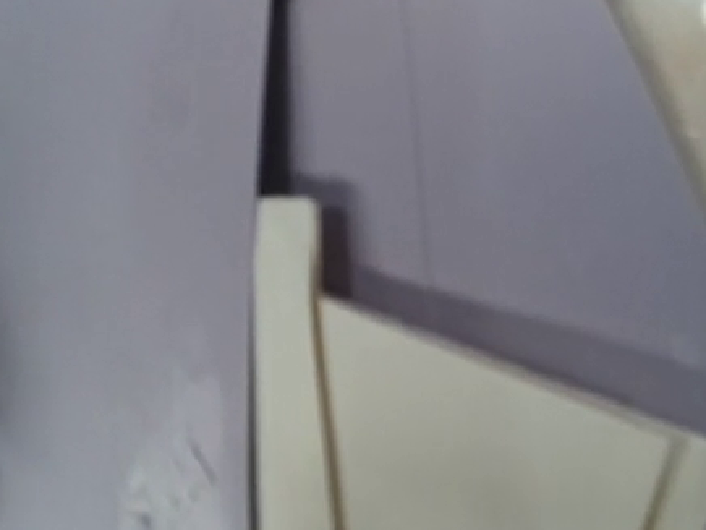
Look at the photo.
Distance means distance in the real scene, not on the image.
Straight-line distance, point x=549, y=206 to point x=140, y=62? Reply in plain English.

Roughly 6.5 cm.

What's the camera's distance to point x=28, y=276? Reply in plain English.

Its depth is about 14.0 cm.

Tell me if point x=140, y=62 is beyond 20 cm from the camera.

No.

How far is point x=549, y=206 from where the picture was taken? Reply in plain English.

Roughly 9.5 cm.

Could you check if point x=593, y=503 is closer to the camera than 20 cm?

Yes.

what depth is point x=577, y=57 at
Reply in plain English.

9.2 cm, roughly.

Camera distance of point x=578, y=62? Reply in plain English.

Maybe 9.2 cm.

